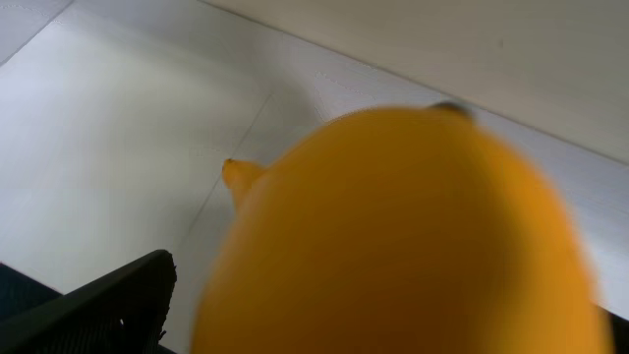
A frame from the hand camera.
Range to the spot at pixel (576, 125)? 17.7 centimeters
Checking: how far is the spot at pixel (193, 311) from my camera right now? 14.7 centimeters
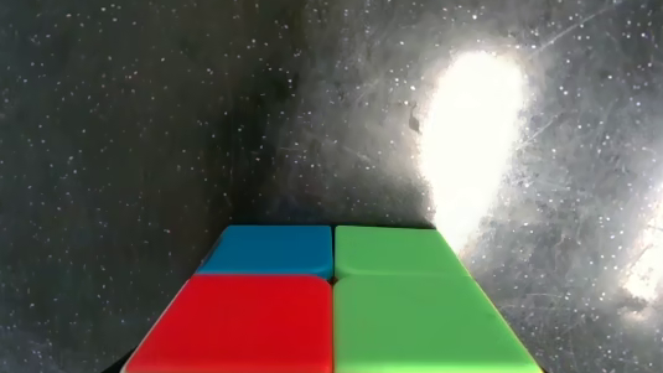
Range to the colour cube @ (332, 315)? 6.3 centimeters
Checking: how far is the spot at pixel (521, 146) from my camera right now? 9.2 centimeters
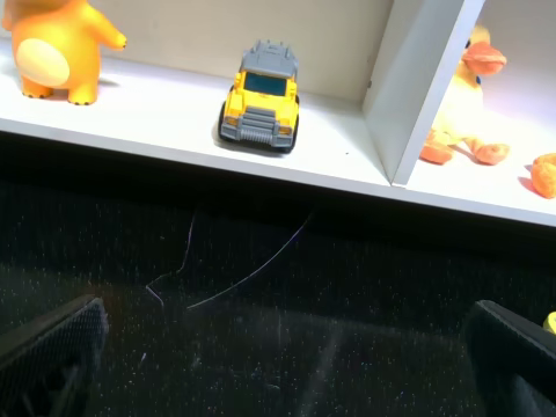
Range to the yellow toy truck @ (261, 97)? 28.5 centimeters
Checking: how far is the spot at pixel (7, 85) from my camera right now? 33.4 centimeters
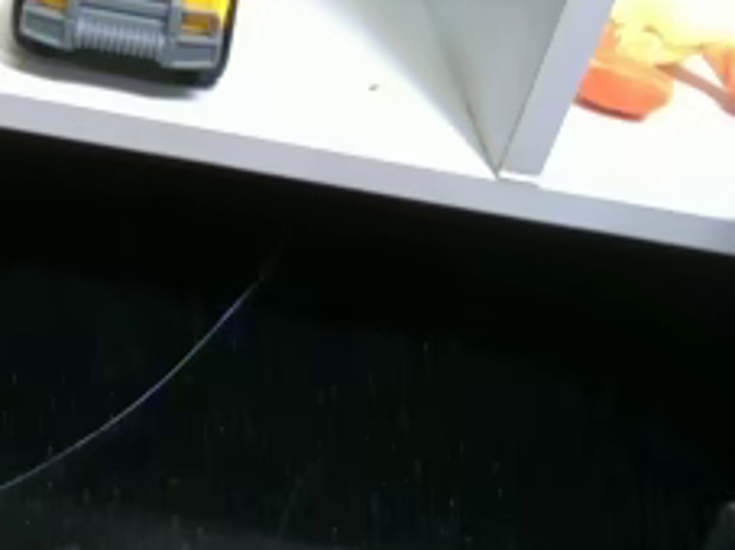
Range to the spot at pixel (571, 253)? 47.8 centimeters
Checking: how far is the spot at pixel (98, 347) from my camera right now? 34.4 centimeters
